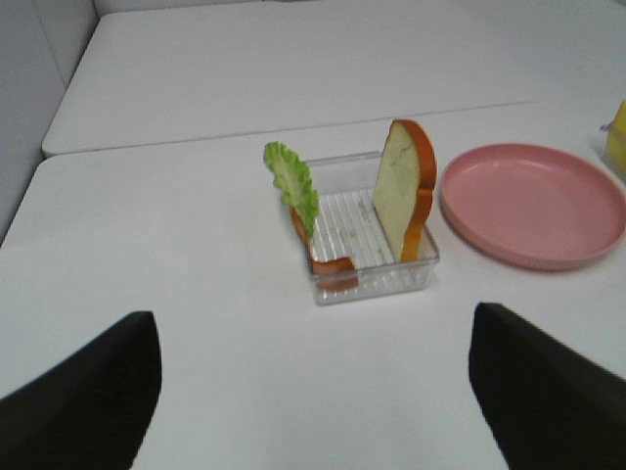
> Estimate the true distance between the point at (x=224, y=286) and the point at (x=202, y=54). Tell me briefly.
About 60.6 cm apart.
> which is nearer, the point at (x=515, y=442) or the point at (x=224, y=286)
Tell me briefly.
Going with the point at (x=515, y=442).
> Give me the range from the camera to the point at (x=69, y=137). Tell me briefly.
Depth: 73.6 cm.
